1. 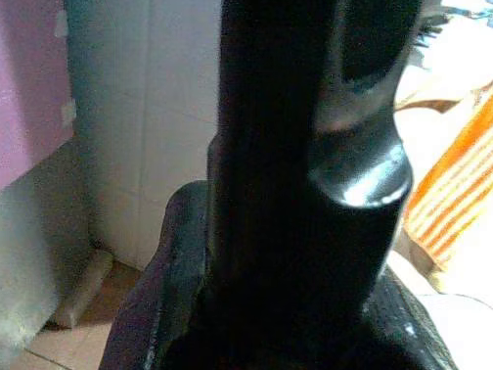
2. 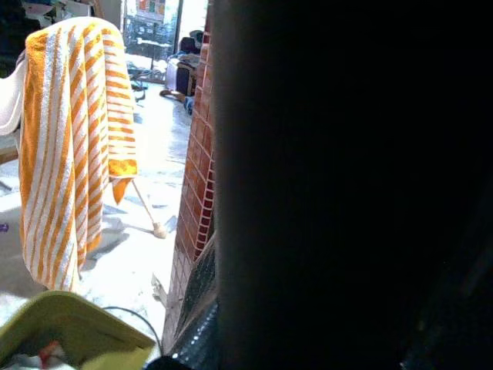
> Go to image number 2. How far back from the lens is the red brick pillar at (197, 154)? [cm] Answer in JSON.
{"result_cm": 60.4}
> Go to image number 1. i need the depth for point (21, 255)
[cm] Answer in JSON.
{"result_cm": 67.9}
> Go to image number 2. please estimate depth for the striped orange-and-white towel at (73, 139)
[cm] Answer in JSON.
{"result_cm": 87.3}
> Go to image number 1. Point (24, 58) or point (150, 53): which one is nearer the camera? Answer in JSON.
{"result": "point (24, 58)"}
